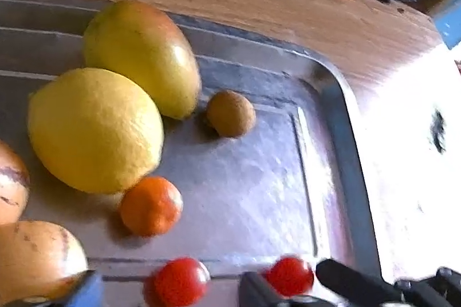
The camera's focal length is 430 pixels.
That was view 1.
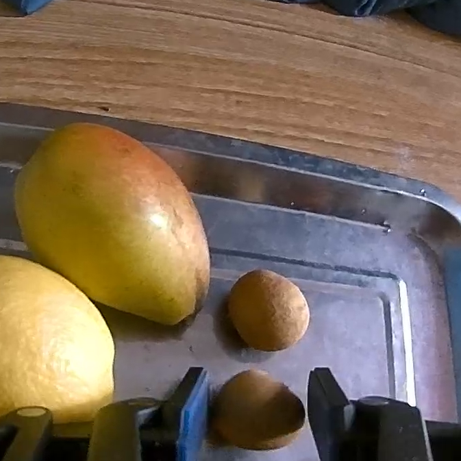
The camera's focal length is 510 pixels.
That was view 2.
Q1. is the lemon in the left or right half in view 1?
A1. Left.

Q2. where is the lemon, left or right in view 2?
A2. Left.

